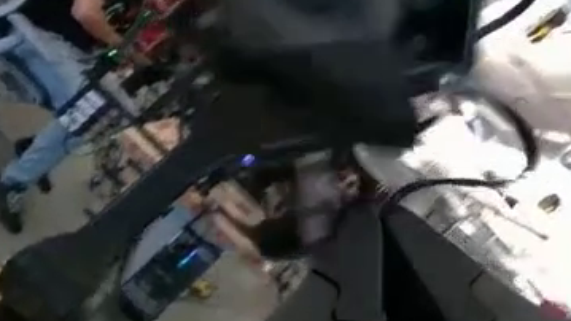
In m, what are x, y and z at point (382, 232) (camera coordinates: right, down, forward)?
(0.018, 0.013, 0.092)

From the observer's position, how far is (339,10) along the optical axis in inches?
6.80

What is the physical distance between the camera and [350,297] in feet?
0.22

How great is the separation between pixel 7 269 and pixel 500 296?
0.55 metres

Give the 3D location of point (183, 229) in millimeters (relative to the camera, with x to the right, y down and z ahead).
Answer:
(-426, 293, 2254)

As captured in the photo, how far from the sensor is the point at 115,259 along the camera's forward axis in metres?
0.54

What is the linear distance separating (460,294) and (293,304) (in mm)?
22

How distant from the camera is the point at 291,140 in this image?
7.80 inches

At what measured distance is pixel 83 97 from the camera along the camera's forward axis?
2142 millimetres

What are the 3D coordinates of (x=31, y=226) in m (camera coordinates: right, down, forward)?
(-1.118, 0.290, 2.394)

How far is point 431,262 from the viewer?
0.08 meters

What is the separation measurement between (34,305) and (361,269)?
1.716 ft

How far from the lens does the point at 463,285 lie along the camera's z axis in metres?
0.07

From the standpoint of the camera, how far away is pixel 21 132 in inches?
117.43

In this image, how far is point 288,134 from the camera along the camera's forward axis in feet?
0.65
